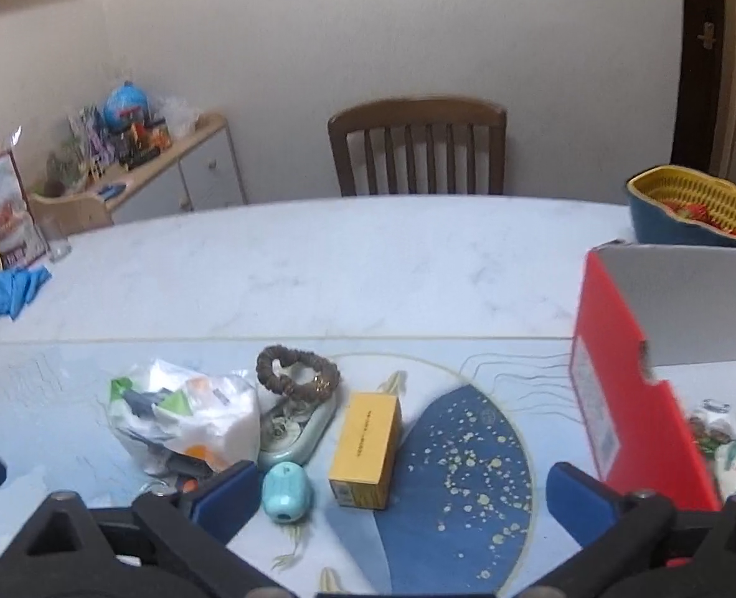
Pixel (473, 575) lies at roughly twenty-two centimetres from the camera.
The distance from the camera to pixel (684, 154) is two hundred forty-six centimetres.
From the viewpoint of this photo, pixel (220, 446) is twenty-six centimetres away.
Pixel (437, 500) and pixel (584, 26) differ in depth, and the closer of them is pixel (437, 500).
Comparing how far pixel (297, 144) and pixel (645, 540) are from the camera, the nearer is pixel (645, 540).
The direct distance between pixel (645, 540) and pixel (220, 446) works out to twenty-five centimetres.
